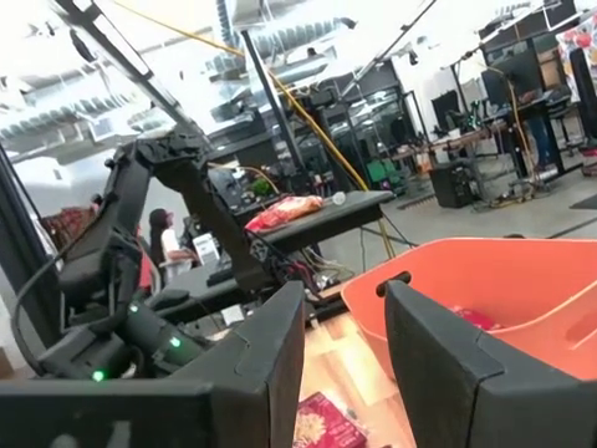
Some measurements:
(1) Where in the image can you see the basket?
Solution: (514, 285)
